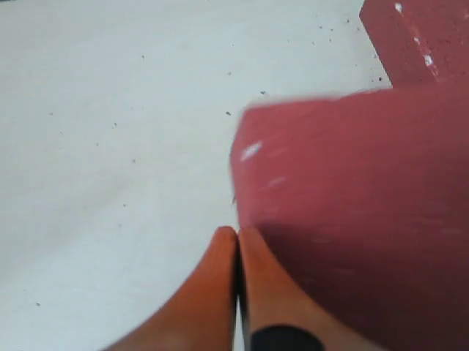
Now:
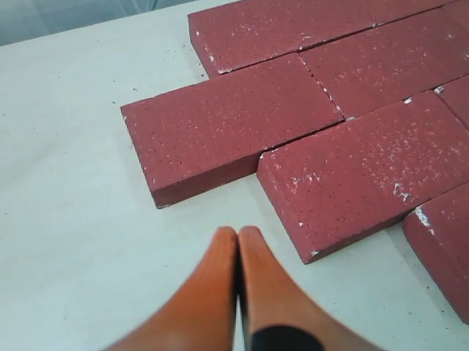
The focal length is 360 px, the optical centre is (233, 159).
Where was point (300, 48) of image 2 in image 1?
out of view
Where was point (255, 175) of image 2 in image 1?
out of view
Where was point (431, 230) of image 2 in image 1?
out of view
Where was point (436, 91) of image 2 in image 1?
out of view
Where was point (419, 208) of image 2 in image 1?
out of view
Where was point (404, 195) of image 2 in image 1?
out of view
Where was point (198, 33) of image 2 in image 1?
[399, 6]
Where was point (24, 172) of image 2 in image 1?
[77, 223]
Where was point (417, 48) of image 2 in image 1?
out of view
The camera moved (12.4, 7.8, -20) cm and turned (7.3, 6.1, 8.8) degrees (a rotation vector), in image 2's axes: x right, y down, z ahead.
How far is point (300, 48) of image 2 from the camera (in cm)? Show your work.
Same point in image 1: out of view, so can't triangulate
Depth ≈ 48.1 cm
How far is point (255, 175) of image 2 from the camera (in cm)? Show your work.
Same point in image 1: out of view, so can't triangulate
Depth ≈ 44.3 cm
